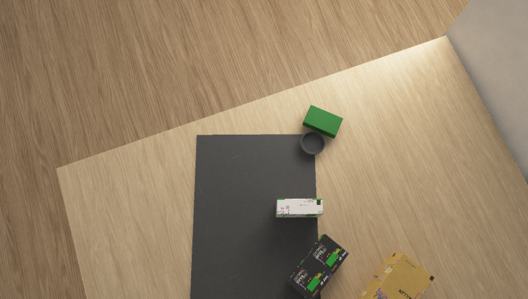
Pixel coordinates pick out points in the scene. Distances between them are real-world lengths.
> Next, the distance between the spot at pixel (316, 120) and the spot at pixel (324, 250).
Approximately 0.289 m.
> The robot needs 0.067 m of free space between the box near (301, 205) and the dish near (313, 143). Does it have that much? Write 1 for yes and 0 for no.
1
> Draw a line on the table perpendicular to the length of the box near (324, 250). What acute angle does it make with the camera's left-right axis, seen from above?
Approximately 40 deg.
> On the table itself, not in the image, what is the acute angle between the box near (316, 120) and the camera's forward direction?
Approximately 65 deg.
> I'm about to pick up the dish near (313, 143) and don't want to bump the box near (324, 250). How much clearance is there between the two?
Approximately 0.176 m.
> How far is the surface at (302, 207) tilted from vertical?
Approximately 90 deg.
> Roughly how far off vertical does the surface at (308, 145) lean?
Approximately 89 deg.
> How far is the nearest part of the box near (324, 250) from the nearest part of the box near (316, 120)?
Approximately 0.221 m.
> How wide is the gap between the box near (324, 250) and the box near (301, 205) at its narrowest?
Approximately 0.038 m.
